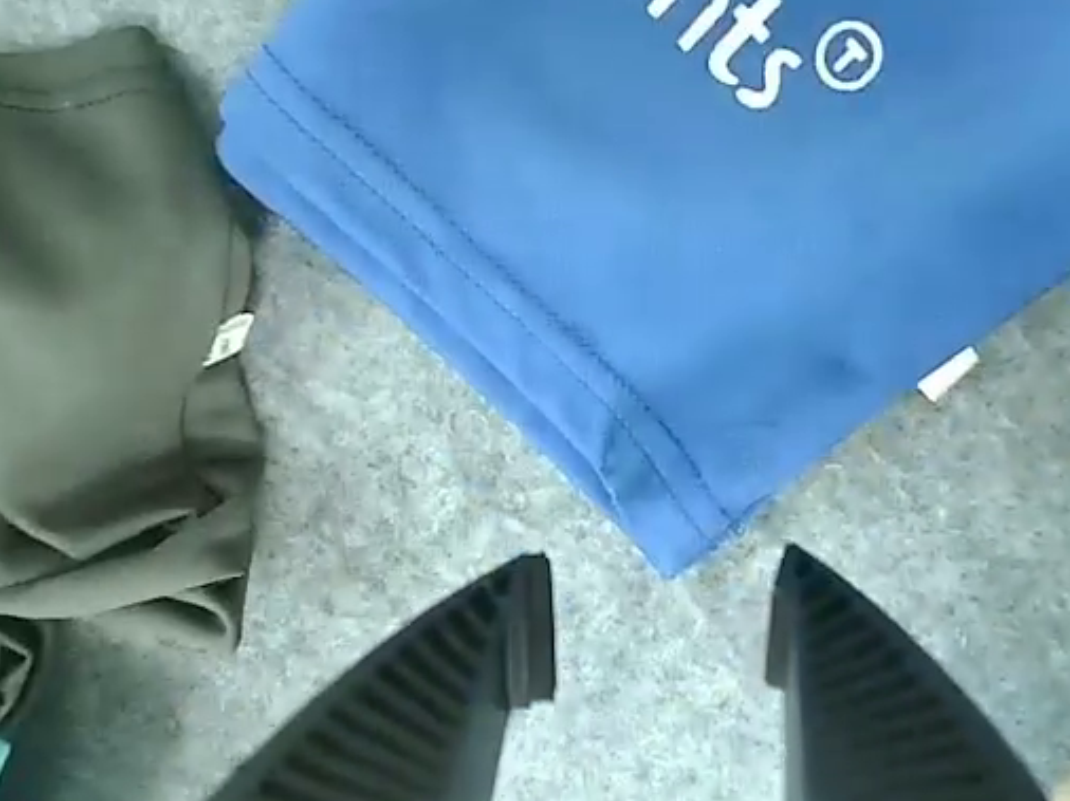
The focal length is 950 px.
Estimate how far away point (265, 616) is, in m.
0.246
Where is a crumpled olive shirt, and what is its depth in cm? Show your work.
Position in the image: (85, 320)
Edges: (100, 34), (100, 616)
Apparent size = 616 - 34 = 582 px
Physical size ≈ 12.3 cm
Distance from the camera = focal length * physical size / apparent size = 950 * 12.3 / 582 = 20.1 cm
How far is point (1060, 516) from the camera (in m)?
0.218
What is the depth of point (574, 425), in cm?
20.7
